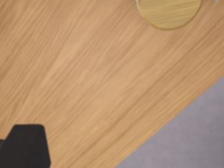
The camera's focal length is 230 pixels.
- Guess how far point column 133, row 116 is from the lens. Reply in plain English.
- 41.7cm or so.
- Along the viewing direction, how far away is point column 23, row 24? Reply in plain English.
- Estimated at 34.3cm.
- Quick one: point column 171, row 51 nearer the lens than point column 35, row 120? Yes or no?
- Yes
